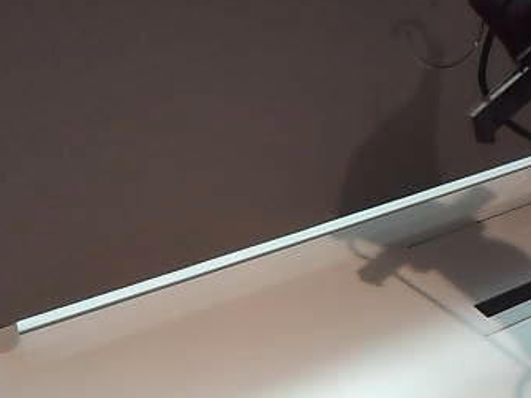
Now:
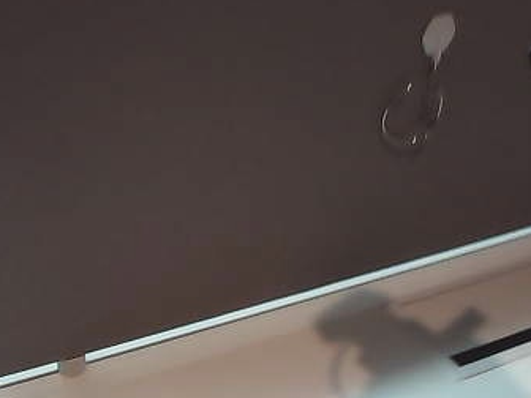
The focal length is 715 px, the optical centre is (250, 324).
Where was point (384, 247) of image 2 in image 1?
[392, 171]
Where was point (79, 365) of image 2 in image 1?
[10, 337]
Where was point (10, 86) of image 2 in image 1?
out of view
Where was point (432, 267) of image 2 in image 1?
[446, 197]
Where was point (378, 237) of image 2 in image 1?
[385, 159]
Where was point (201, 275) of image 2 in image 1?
[161, 213]
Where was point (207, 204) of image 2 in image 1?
[163, 113]
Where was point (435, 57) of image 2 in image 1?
out of view
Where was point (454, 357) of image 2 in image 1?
[483, 305]
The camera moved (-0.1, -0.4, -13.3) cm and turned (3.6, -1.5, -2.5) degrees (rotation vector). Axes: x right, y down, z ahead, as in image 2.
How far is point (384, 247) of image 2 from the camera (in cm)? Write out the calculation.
In image 1: (392, 171)
Lens distortion: small
With the camera's turn undone = (392, 171) rotated by (-3.6, 1.5, 2.5) degrees = (415, 223)
Shift in x = 415 − 384 = 31 px
Pixels from centre = 415 − 250 = 165 px
Depth = (focal length × move right − pixels from centre × move ahead) / shift = (715 × (-0.1) − 165 × (-13.3)) / 31 = (-71.5 − (-2194.5)) / 31 = 2123 / 31 = 68.5 cm
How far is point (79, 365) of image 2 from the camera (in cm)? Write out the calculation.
In image 1: (10, 337)
Lens distortion: small
With the camera's turn undone = (10, 337) rotated by (-3.6, 1.5, 2.5) degrees = (29, 372)
Shift in x = 29 − 79 = -50 px
Pixels from centre = 29 − 250 = -221 px
Depth = (focal length × move right − pixels from centre × move ahead) / shift = (715 × (-0.1) − (-221) × (-13.3)) / (-50) = (-71.5 − 2939.3) / (-50) = -3010.8 / (-50) = 60.2 cm
